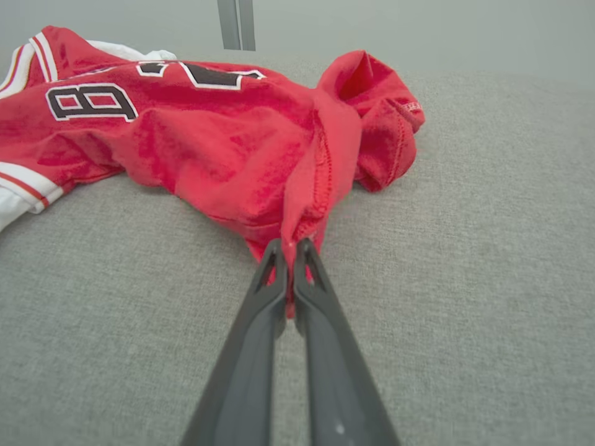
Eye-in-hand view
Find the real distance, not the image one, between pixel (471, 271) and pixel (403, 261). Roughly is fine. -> 37 millimeters.
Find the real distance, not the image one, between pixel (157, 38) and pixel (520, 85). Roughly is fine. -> 740 millimeters.
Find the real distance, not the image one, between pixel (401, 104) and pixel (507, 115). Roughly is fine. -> 148 millimeters.
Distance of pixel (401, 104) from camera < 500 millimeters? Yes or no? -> Yes.
